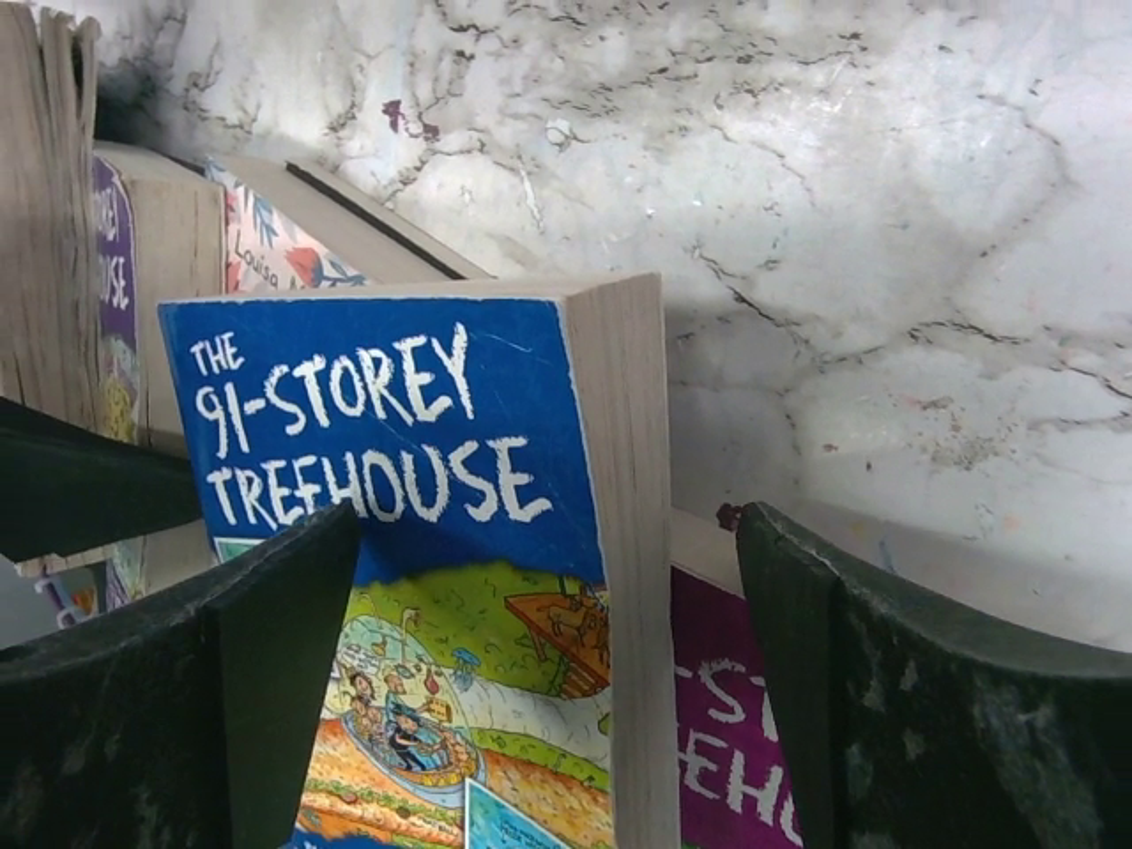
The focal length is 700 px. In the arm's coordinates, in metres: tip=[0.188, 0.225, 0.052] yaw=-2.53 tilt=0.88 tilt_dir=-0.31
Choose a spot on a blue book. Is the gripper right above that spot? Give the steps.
Blue book: pixel (485, 420)
Where the gripper would land: (544, 520)
Error right in the image ≈ 0.005 m, after correcting for the viewing angle (in raw pixels, the point is left of the landing spot)
Error up in the image ≈ 0.026 m
Image right, in the arm's axes = (cos(yaw), sin(yaw)) = (cos(-2.53), sin(-2.53)) = (-0.819, -0.574)
Image up, in the arm's axes = (-sin(yaw), cos(yaw)) = (0.574, -0.819)
Move = error right × image right + error up × image up = 0.005 × (-0.819, -0.574) + 0.026 × (0.574, -0.819) = (0.011, -0.024) m
Goal = tip + move = (0.188, 0.225) + (0.011, -0.024) = (0.199, 0.201) m
Distance to move = √(0.011² + (-0.024)²) = 0.026 m
Lined up (within 0.02 m)? 0.026 ≥ 0.02, so no
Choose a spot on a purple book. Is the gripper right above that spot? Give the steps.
Purple book: pixel (736, 803)
Where the gripper would land: (544, 520)
Error right in the image ≈ 0.039 m
Error up in the image ≈ -0.065 m
Image right, in the arm's axes = (cos(yaw), sin(yaw)) = (cos(-2.53), sin(-2.53)) = (-0.819, -0.574)
Image up, in the arm's axes = (-sin(yaw), cos(yaw)) = (0.574, -0.819)
Move = error right × image right + error up × image up = 0.039 × (-0.819, -0.574) + (-0.065) × (0.574, -0.819) = (-0.069, 0.031) m
Goal = tip + move = (0.188, 0.225) + (-0.069, 0.031) = (0.119, 0.256) m
Distance to move = √((-0.069)² + 0.031²) = 0.076 m
Lined up (within 0.02 m)? 0.076 ≥ 0.02, so no
